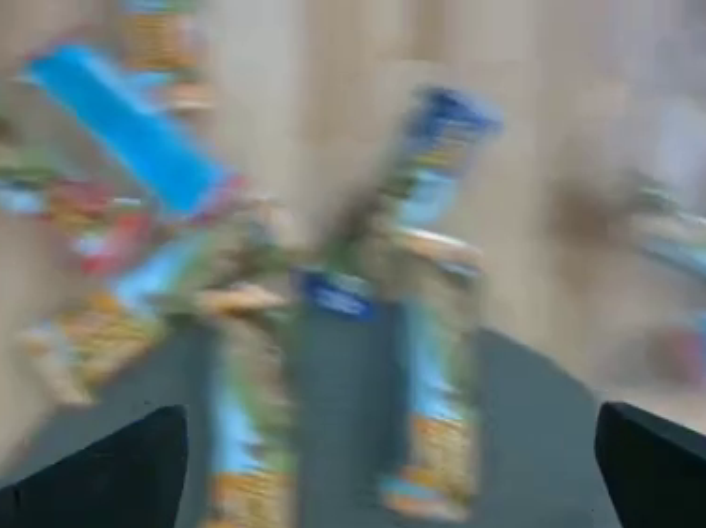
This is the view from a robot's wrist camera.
How far would the fingers have to move in a straight line to touch the bars near (x=439, y=412)?
A. 115.1cm
B. 31.5cm
C. 60.2cm
D. 16.5cm
D.

